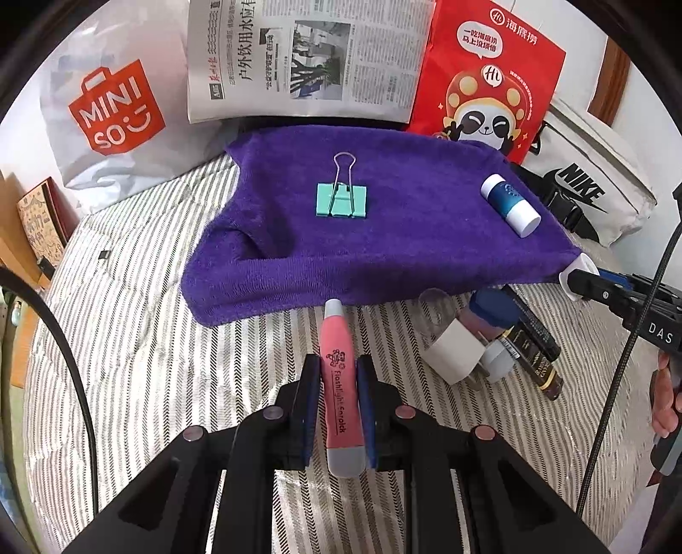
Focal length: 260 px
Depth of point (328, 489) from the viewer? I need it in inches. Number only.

4

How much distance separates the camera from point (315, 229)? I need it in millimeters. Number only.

203

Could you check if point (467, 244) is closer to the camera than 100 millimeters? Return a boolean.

False

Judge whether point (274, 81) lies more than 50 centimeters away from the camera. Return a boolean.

False

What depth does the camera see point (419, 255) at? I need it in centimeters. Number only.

15

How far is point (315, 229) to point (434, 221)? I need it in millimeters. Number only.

111

